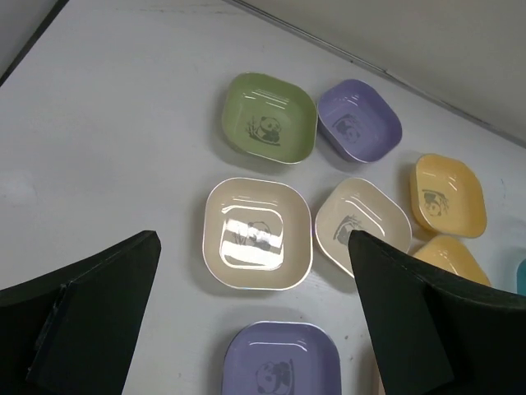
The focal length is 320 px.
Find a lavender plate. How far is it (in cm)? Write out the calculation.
Position in the image: (276, 358)
Edge pixels: (225, 358), (339, 358)
Apparent size = 339 - 225 = 114 px
Real size ~ 13.9 cm
Depth = focal length * real size / apparent size = 320 * 13.9 / 114 = 39.0 cm
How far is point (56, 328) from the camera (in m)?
0.079
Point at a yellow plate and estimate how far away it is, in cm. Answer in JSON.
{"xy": [446, 189], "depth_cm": 58.0}
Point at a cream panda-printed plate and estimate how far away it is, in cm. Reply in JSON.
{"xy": [357, 206], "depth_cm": 50.7}
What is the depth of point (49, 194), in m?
0.378
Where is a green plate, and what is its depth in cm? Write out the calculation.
Position in the image: (269, 114)
Edge pixels: (225, 104), (316, 131)
Apparent size = sqrt((316 - 225)**2 + (131 - 104)**2) = 95 px
Real size ~ 14.3 cm
Depth = focal length * real size / apparent size = 320 * 14.3 / 95 = 48.2 cm
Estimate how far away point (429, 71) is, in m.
0.637
